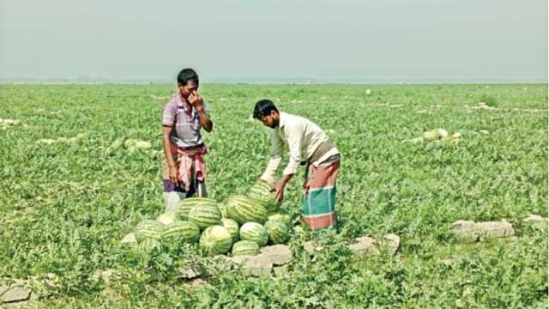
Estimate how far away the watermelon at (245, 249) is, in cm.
600.4
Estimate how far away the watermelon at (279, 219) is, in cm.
658.8
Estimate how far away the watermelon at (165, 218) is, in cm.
635.4
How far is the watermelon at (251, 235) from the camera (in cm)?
619.1
